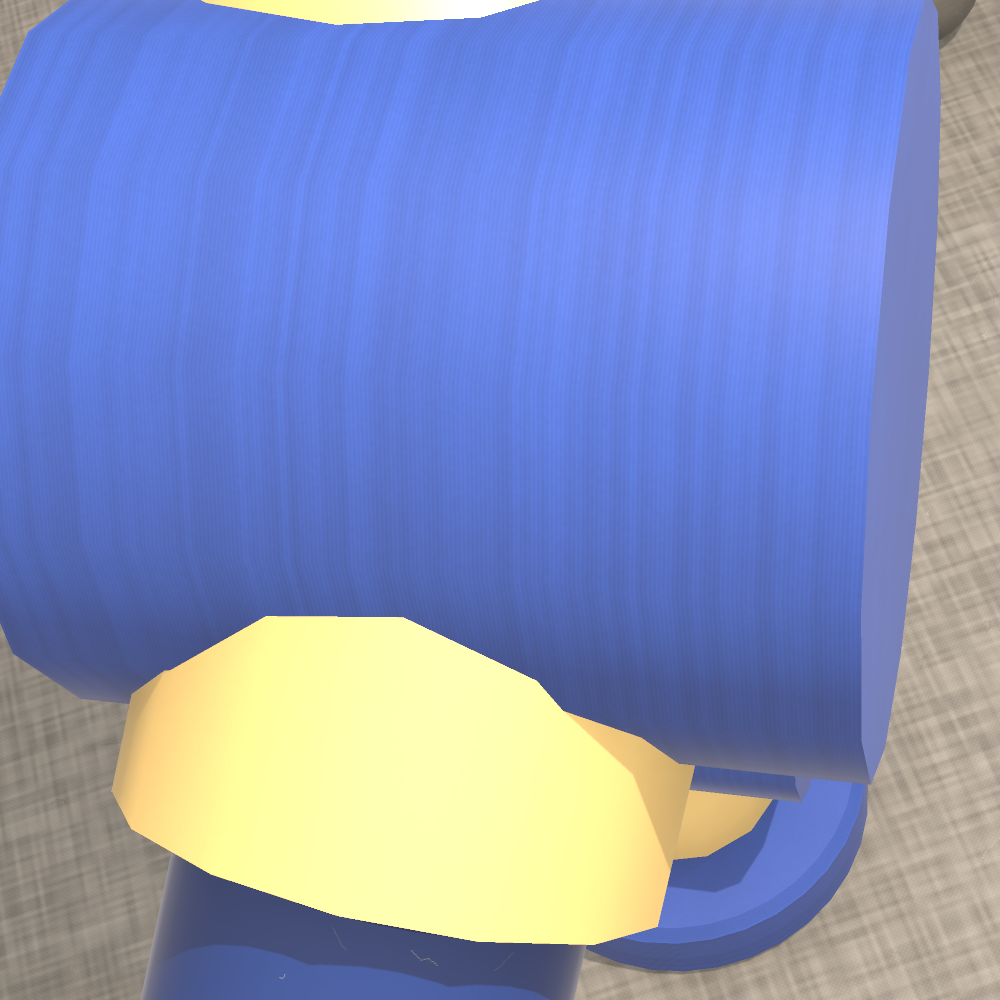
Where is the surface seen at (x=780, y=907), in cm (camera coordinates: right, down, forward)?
(9.6, 14.0, 72.9)

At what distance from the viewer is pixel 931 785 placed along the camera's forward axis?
30.63 inches

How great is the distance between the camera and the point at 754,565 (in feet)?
0.798

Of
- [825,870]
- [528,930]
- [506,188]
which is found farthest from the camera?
[825,870]

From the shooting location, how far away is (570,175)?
0.247 m

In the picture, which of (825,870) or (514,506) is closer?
(514,506)

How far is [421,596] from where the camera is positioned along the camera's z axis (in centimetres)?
25.8

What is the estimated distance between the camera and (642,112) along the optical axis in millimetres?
250

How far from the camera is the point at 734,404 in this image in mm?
238

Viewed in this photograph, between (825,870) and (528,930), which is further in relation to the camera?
(825,870)

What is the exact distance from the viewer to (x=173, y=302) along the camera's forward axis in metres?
0.255

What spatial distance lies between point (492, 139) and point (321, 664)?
0.068 meters

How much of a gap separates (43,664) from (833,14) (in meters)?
0.135

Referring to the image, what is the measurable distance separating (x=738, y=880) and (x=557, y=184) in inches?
20.51

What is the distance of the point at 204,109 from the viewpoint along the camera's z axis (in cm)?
26.3

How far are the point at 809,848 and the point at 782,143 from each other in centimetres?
52.3

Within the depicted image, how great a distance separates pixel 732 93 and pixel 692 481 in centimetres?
4.7

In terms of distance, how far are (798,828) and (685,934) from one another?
5.4 centimetres

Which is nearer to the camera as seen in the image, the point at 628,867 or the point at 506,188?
the point at 506,188

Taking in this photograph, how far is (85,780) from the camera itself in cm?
84.0

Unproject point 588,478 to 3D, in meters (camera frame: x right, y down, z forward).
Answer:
(0.010, -0.002, 0.245)

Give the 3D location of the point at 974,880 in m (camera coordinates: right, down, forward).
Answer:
(0.169, 0.135, 0.756)

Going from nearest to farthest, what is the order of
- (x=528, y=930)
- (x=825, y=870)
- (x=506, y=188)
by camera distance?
(x=506, y=188), (x=528, y=930), (x=825, y=870)
